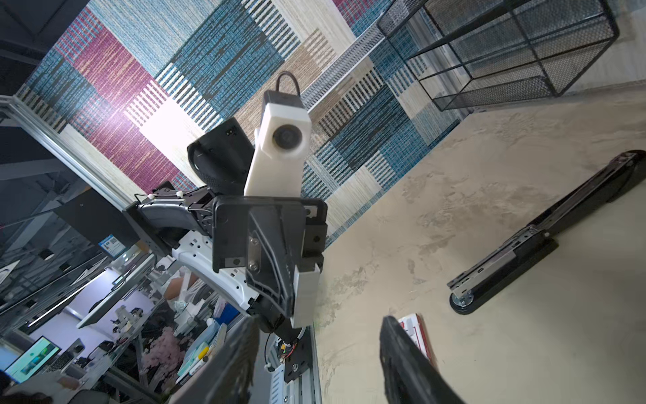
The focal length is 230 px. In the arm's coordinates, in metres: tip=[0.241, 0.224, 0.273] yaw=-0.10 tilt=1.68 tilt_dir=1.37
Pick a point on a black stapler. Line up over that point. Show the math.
Black stapler: pixel (524, 245)
Where the gripper would land: below the picture
Gap right in the picture ≈ 0.165 m
Gap up in the picture ≈ 0.189 m
Picture right, in the arm's axes = (cos(yaw), sin(yaw)) = (cos(-0.10), sin(-0.10)) = (0.995, -0.100)
Picture up, in the arm's axes = (-sin(yaw), cos(yaw)) = (0.100, 0.995)
Move = gap right × picture right + gap up × picture up = 0.165 × (0.995, -0.100) + 0.189 × (0.100, 0.995) = (0.183, 0.172) m
Target = tip + move = (0.241, 0.224) + (0.183, 0.172) = (0.424, 0.396) m
Distance to move = √(0.183² + 0.172²) = 0.251 m
Lined up to begin with (within 0.02 m)? 0.251 ≥ 0.02, so no
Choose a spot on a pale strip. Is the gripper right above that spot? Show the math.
Pale strip: pixel (307, 297)
Where the gripper would land: below the picture
Gap right in the picture ≈ -0.011 m
Gap up in the picture ≈ 0.032 m
Picture right, in the arm's axes = (cos(yaw), sin(yaw)) = (cos(-0.10), sin(-0.10)) = (0.995, -0.100)
Picture up, in the arm's axes = (-sin(yaw), cos(yaw)) = (0.100, 0.995)
Move = gap right × picture right + gap up × picture up = -0.011 × (0.995, -0.100) + 0.032 × (0.100, 0.995) = (-0.008, 0.033) m
Target = tip + move = (0.241, 0.224) + (-0.008, 0.033) = (0.233, 0.257) m
Distance to move = √((-0.008)² + 0.033²) = 0.034 m
Lined up (within 0.02 m)? 0.034 ≥ 0.02, so no
